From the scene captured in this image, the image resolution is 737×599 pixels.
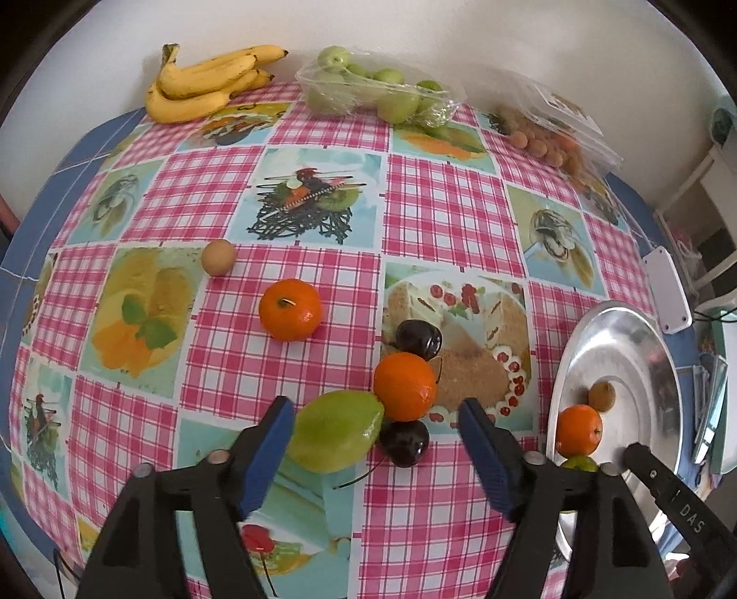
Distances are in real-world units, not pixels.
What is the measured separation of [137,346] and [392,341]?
0.19 metres

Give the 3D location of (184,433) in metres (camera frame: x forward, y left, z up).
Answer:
(0.142, 0.121, -0.070)

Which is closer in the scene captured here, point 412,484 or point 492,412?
point 412,484

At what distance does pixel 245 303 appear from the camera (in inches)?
6.99

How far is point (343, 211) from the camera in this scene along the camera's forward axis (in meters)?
0.21

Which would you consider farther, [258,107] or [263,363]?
[258,107]

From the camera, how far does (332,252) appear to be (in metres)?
0.20

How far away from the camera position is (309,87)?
0.21 metres

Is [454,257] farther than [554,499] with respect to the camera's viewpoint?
Yes

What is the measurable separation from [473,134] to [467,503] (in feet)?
1.30

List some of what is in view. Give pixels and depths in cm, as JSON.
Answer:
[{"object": "longan", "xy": [218, 258], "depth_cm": 16.7}]

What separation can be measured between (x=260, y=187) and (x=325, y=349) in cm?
15.8

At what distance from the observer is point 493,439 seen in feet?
0.27

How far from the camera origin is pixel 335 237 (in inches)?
7.97

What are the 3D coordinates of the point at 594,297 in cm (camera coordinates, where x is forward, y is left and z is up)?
(22.1, -22.3, 2.7)

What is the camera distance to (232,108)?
267 millimetres

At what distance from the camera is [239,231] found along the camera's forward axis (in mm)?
197

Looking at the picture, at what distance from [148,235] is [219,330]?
13.1cm
